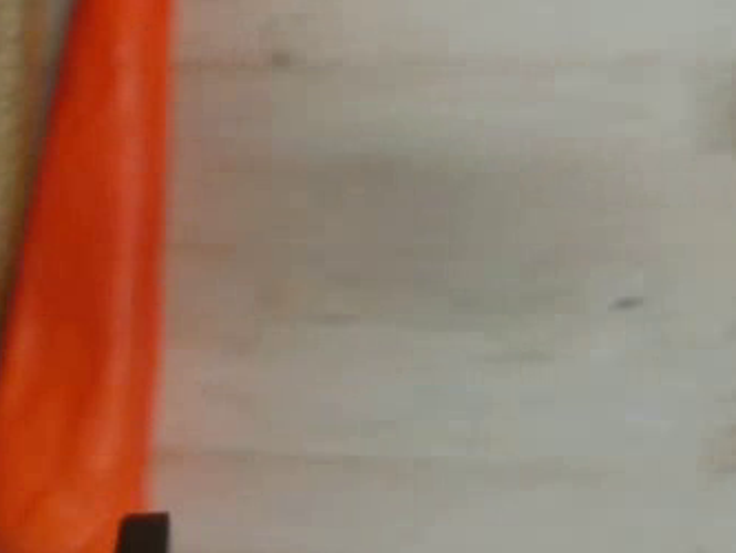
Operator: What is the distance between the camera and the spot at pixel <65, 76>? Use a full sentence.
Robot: The spot at pixel <65, 76> sits 30.3 cm from the camera.
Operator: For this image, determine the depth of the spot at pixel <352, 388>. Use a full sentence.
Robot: In camera coordinates, the spot at pixel <352, 388> has a depth of 30.7 cm.
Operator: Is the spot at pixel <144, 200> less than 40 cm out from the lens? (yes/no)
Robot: Yes.
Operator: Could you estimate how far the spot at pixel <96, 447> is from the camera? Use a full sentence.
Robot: The spot at pixel <96, 447> sits 28.6 cm from the camera.
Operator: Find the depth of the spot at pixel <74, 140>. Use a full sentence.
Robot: From where the picture was taken, the spot at pixel <74, 140> is about 29.6 cm away.
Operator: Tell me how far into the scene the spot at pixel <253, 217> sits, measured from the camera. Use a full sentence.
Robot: The range from the camera to the spot at pixel <253, 217> is 31.2 cm.
